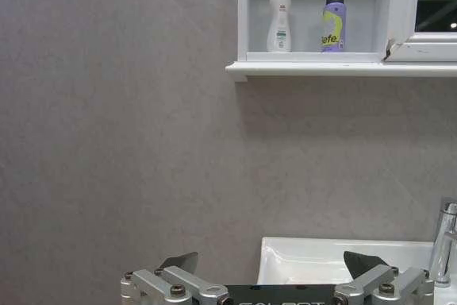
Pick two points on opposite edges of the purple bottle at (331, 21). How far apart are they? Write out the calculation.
Actual size ~ 4.2 cm
Endpoints: (323, 21), (345, 21)
Size in pixels = 345 - 323 = 22 px
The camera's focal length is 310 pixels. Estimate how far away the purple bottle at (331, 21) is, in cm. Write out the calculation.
Depth = focal length * actual size / size in pixels = 310 * 4.2 / 22 = 59.2 cm
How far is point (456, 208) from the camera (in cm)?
63.2
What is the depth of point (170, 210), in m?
0.786
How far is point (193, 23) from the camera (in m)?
0.695
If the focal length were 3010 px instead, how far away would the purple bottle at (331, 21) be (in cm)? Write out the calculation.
Depth = focal length * actual size / size in pixels = 3010 * 4.2 / 22 = 574.6 cm
